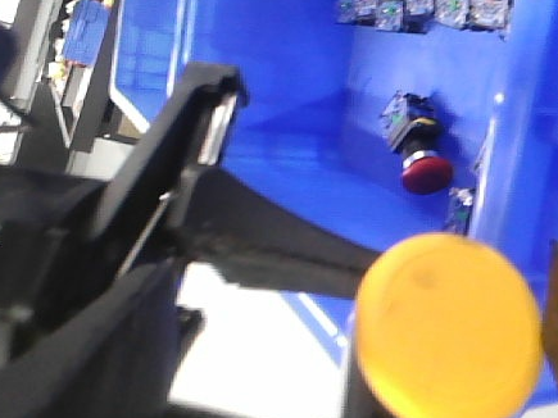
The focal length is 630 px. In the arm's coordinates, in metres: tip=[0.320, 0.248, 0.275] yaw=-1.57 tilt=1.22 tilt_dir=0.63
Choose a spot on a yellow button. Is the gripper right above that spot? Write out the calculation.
Yellow button: pixel (447, 322)
Spot straight below the gripper: (360, 303)
Error right in the picture ≈ 0.012 m
Error up in the picture ≈ -0.005 m
Picture right, in the arm's axes = (cos(yaw), sin(yaw)) = (cos(-1.57), sin(-1.57)) = (0.001, -1.000)
Picture up, in the arm's axes = (-sin(yaw), cos(yaw)) = (1.000, 0.001)
Move = error right × picture right + error up × picture up = 0.012 × (0.001, -1.000) + (-0.005) × (1.000, 0.001) = (-0.005, -0.012) m
Goal = tip + move = (0.320, 0.248) + (-0.005, -0.012) = (0.315, 0.236) m
Length of the move = √((-0.005)² + (-0.012)²) = 0.013 m
Lined up (within 0.02 m)? 0.013 < 0.02, so yes
